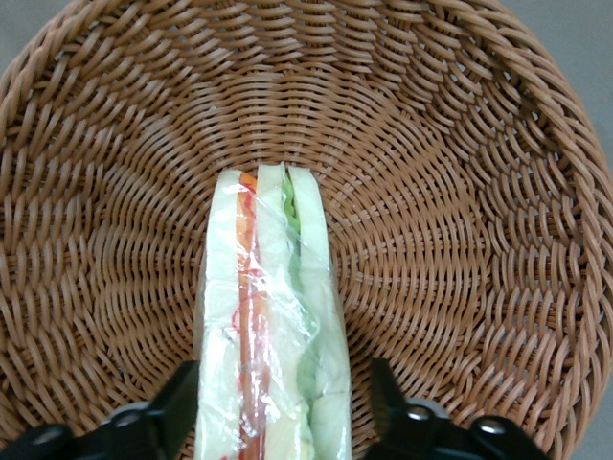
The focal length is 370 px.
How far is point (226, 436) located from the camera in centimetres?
11.0

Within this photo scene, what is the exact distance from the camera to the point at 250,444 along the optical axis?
4.27 inches

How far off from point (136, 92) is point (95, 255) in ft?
0.303

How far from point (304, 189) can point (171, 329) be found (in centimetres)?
10.9

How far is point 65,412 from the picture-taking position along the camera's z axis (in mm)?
184

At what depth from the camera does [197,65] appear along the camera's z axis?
0.192 metres

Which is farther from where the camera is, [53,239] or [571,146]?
[53,239]

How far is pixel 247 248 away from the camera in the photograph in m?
0.147

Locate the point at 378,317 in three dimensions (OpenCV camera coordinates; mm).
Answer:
(37, 44, 200)

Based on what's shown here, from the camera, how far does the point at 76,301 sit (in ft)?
0.662

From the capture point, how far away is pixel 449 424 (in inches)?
4.33

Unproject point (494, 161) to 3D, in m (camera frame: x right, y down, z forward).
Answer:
(0.092, -0.037, 0.183)

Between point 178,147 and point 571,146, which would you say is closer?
point 571,146

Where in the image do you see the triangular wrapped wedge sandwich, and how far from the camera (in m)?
(268, 327), 0.128 m

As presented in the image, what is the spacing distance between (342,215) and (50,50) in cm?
15.2

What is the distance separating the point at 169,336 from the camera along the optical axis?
0.205 metres

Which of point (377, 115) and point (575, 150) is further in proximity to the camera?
point (377, 115)

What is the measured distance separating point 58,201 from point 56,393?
9.7 cm
